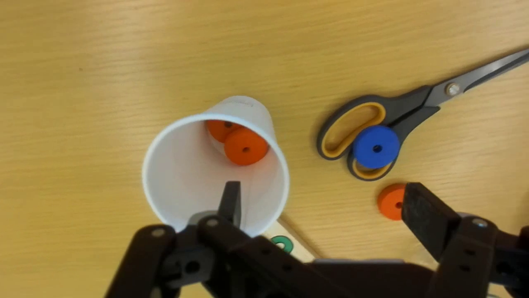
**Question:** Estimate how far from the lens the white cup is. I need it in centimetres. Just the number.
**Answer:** 21.5

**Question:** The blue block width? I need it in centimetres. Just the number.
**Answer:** 3.8

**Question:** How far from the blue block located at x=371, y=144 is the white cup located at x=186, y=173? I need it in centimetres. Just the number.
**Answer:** 15.0

